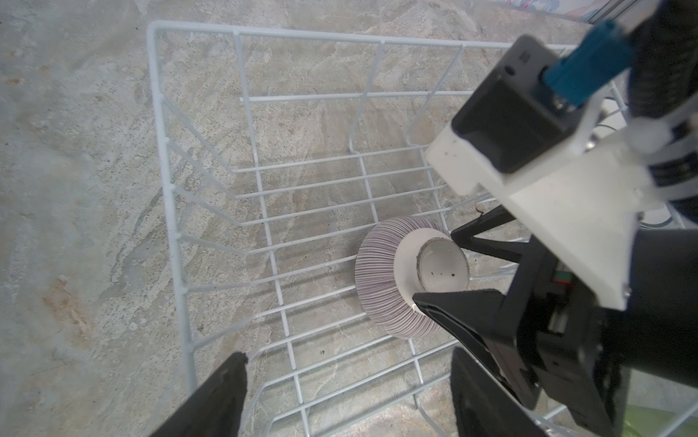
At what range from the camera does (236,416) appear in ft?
0.277

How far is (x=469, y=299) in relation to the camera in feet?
0.429

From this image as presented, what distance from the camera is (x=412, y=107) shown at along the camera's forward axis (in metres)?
0.341

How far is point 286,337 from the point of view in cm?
20.9

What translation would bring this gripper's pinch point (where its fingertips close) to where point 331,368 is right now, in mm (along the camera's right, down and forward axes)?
(-11, 79, 141)

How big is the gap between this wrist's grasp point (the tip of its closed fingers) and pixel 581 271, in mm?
100

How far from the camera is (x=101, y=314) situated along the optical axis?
20.0 cm

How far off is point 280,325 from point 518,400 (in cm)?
18.5

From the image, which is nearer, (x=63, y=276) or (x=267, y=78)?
(x=63, y=276)

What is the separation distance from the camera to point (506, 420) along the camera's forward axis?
0.206 feet

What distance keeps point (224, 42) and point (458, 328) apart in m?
0.363

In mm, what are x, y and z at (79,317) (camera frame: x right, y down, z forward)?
(-212, 69, 196)

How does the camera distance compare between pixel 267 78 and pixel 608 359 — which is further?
pixel 267 78

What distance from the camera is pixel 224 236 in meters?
0.239

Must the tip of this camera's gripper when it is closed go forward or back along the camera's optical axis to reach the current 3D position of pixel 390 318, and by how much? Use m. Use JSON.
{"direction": "forward", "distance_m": 0.114}

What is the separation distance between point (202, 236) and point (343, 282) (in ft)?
0.473

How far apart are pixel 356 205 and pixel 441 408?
21.9 cm

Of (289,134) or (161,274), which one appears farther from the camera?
(289,134)

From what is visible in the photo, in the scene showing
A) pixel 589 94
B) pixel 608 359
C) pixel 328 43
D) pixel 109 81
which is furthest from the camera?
pixel 328 43

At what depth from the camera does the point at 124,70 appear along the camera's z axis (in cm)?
25.0

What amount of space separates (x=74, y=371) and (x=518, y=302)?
0.304 m

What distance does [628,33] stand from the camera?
6.2cm

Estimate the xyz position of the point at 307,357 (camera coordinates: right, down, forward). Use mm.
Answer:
(-34, 118, 232)

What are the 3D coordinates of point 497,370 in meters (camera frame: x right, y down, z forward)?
(0.090, 0.080, 0.143)

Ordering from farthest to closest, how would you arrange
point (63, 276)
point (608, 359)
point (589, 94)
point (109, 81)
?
point (109, 81), point (63, 276), point (608, 359), point (589, 94)

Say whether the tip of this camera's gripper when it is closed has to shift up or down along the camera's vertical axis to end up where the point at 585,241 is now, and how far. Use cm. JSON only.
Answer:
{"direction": "up", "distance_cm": 4.5}

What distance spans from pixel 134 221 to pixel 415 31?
1.436 feet
